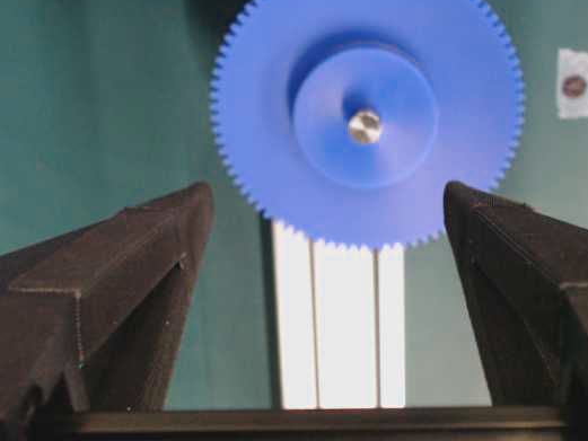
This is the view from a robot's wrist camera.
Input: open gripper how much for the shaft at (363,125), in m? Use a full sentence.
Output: The breadth of the shaft at (363,125) is about 0.012m.
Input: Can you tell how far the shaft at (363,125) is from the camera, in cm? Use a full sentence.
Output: Looking through the camera, the shaft at (363,125) is about 26.7cm away.
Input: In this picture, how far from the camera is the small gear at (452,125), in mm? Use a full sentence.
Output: The camera is separated from the small gear at (452,125) by 285mm.
